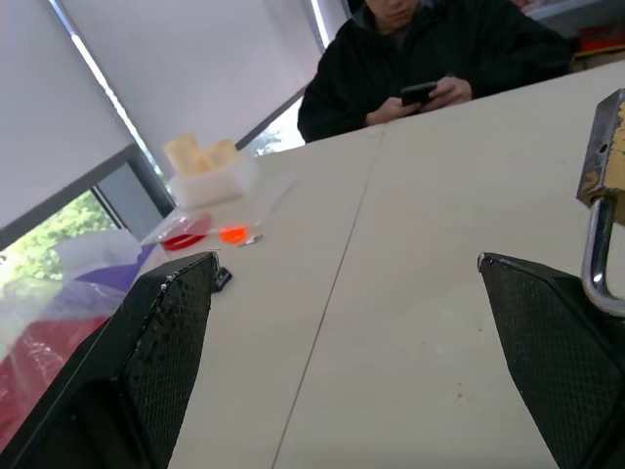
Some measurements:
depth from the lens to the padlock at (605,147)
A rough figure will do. 7 centimeters.
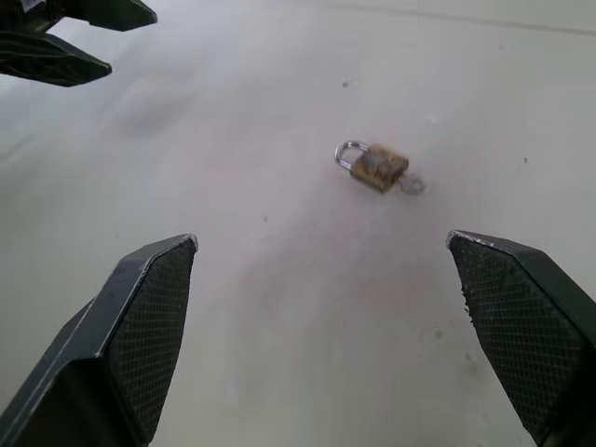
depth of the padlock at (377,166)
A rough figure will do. 20 centimeters.
